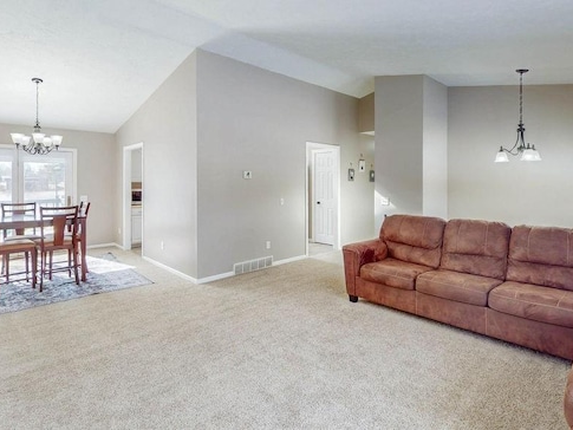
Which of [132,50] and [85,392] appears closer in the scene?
[85,392]

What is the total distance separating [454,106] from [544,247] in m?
3.63

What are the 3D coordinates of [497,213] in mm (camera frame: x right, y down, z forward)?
(3554, -29, 6025)

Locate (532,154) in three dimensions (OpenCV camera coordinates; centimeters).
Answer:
(311, -77, 455)

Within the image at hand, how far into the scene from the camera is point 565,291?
3.04 metres

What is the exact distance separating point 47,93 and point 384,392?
20.3 feet

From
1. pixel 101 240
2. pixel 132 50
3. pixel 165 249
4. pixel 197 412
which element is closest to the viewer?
pixel 197 412

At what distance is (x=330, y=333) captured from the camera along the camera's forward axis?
3256 mm

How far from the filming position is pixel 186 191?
5044mm

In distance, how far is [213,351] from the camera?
291cm

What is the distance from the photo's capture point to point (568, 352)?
269 cm

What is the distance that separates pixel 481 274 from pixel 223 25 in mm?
3940

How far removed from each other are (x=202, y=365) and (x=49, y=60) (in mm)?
4449

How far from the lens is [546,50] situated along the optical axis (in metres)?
4.08

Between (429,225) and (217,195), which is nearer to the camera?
(429,225)

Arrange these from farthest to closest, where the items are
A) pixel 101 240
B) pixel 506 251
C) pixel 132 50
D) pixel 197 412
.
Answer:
1. pixel 101 240
2. pixel 132 50
3. pixel 506 251
4. pixel 197 412

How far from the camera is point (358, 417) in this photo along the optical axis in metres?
2.09

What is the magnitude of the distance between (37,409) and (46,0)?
3.85m

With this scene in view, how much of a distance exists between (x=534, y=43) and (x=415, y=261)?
2.69 metres

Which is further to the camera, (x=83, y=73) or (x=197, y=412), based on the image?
(x=83, y=73)

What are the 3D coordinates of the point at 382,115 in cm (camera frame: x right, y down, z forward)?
(157, -164, 586)

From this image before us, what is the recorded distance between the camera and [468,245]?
3.69 metres

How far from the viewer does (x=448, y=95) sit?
6.16 metres
